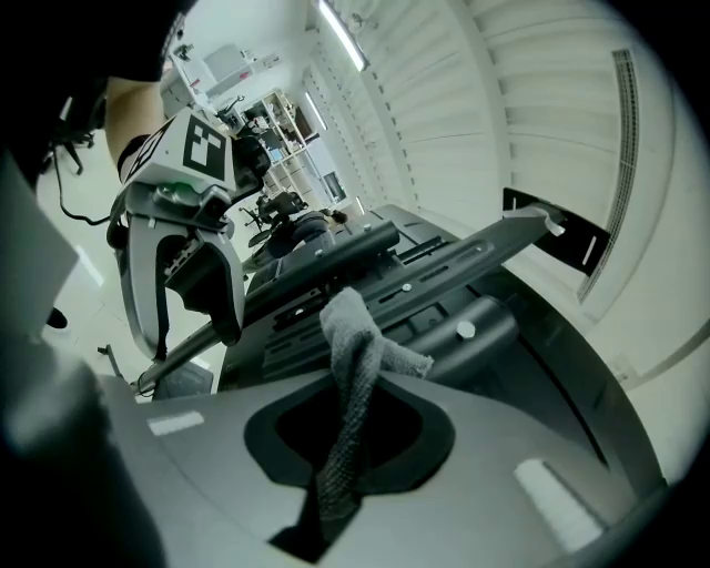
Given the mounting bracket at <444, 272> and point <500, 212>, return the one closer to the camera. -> The mounting bracket at <444, 272>.
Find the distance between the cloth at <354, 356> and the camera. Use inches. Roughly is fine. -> 4 inches.
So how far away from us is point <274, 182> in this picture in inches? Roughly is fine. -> 165 inches.
